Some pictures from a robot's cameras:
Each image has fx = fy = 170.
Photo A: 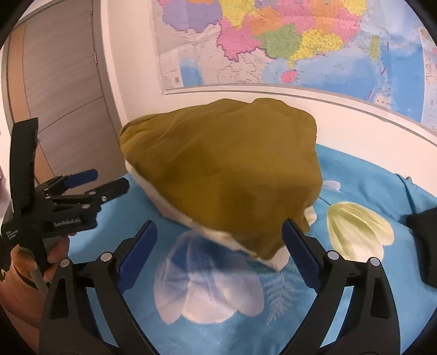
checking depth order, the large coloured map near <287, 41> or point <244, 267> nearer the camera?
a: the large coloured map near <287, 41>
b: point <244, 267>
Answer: b
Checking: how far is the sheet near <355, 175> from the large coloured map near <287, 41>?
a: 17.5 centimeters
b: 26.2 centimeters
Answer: b
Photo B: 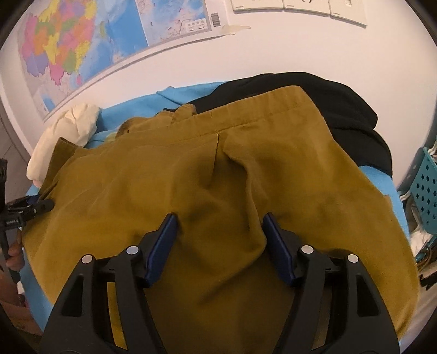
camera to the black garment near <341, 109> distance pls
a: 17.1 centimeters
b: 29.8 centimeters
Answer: a
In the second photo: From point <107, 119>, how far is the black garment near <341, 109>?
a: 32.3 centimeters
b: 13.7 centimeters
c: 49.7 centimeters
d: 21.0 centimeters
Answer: c
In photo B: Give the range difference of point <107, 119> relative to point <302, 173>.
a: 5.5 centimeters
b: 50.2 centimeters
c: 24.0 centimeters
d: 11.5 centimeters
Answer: c
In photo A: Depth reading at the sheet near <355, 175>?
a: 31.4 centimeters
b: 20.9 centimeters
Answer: b
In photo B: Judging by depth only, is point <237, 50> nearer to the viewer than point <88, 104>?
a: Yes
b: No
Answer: a
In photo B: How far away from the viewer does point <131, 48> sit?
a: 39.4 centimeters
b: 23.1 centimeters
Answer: b
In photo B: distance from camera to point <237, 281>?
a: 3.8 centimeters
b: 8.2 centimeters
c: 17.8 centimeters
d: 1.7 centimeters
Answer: b
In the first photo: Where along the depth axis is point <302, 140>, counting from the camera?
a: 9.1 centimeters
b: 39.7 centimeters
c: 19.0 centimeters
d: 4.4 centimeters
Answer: c
